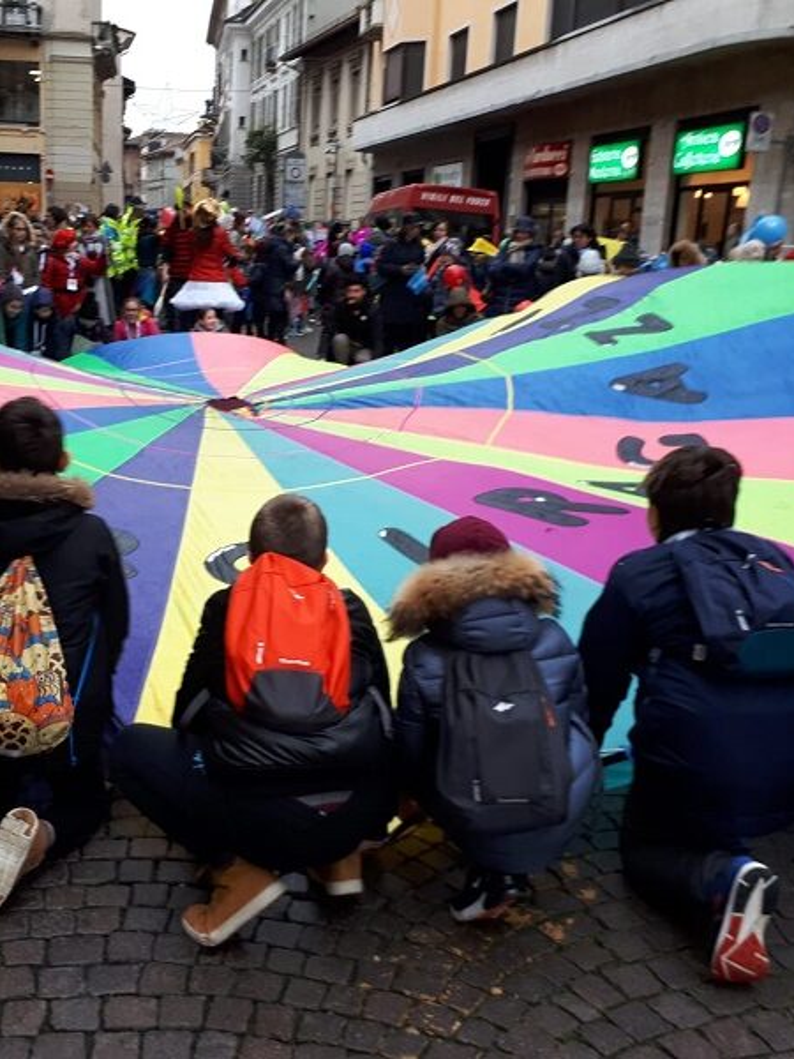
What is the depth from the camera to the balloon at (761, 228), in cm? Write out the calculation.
Opposite edges: (743, 233), (788, 233)
True size across the line of sight ≈ 33.4 cm
Size in pixels = 788 - 743 = 45 px
Focal length ≈ 1140 px
Distance from the camera = focal length × true size / size in pixels = 1140 × 33.4 / 45 = 846.1 cm
